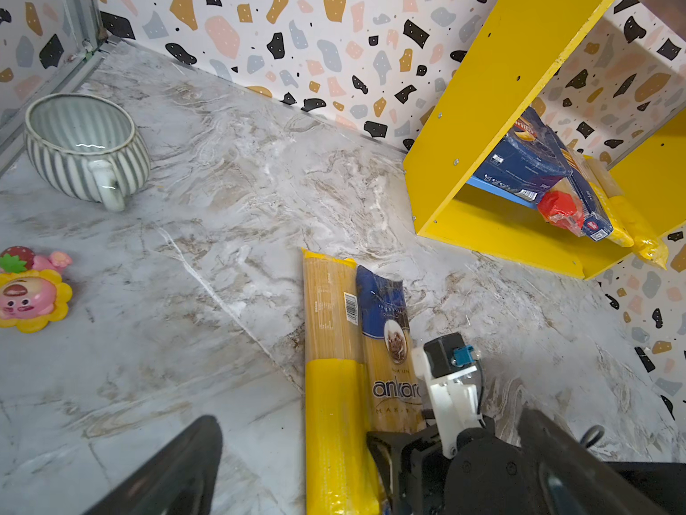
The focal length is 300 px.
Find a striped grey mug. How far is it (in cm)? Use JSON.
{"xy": [102, 155], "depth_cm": 30.5}
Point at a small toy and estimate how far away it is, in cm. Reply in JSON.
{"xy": [28, 296], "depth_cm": 25.8}
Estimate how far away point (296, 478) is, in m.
0.297
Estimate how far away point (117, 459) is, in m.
0.252
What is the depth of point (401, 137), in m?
0.733
